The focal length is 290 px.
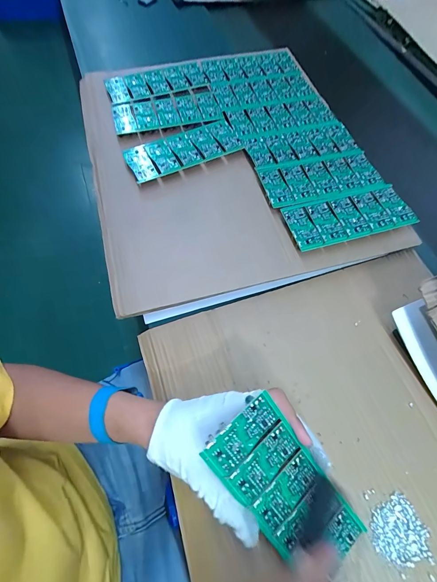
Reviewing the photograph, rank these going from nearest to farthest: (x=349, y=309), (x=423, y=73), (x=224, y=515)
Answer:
(x=224, y=515)
(x=349, y=309)
(x=423, y=73)

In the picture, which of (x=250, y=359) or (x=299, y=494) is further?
(x=250, y=359)

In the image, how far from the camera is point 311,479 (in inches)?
10.55

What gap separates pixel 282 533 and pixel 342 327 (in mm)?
227

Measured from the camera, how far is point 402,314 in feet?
1.133

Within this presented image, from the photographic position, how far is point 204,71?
1.850 ft

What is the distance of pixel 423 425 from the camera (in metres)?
0.324

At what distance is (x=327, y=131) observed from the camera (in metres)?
0.485

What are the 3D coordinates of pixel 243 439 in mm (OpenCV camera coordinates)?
(20, 123, 242)

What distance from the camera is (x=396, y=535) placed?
0.282 metres

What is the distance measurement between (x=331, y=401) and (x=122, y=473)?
12.61 inches

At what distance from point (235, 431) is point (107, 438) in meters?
0.156

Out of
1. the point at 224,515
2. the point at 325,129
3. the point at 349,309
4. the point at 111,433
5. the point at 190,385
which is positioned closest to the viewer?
the point at 224,515

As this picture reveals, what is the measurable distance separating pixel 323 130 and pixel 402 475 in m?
0.493

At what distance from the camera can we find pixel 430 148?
56.7 centimetres

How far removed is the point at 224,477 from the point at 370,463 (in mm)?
175

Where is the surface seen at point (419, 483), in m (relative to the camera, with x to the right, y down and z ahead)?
(0.207, 0.198, 0.301)

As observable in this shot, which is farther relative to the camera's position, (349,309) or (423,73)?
(423,73)

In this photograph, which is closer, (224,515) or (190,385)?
(224,515)

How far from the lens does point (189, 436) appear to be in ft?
0.813

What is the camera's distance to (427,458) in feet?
1.019

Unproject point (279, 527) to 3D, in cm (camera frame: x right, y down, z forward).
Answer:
(5.3, 20.5, 25.4)

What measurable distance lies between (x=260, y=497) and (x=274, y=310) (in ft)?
0.656
